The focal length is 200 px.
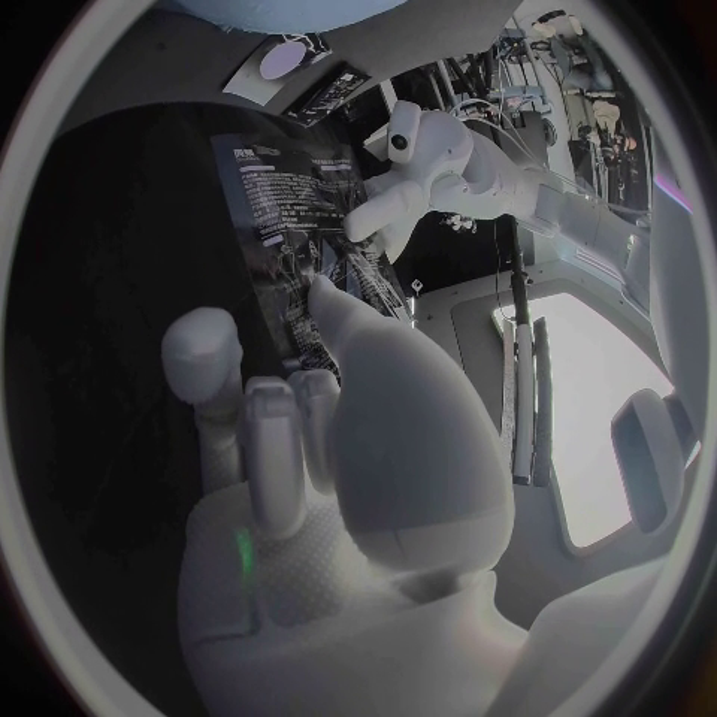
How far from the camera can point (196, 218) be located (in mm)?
448

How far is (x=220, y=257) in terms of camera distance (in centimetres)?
52.8

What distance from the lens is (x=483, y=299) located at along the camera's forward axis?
2260 mm

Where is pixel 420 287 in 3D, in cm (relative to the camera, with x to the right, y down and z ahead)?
(97.2, -81.3, 279.0)

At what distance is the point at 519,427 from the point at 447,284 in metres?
2.793

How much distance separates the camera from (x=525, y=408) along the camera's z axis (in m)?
0.401

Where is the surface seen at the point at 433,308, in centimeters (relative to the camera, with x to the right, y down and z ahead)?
(107.7, -52.2, 256.2)

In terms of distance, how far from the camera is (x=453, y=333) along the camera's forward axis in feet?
6.961

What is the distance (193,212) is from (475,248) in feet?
10.282

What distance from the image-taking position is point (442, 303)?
255.8 centimetres

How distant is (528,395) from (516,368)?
0.229 ft

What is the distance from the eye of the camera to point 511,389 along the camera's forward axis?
43.4cm

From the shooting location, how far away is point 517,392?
433 mm

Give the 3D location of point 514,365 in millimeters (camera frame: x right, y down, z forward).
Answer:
(441, 19, 449)

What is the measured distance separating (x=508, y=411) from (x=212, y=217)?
988mm

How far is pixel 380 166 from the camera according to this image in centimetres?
210.3
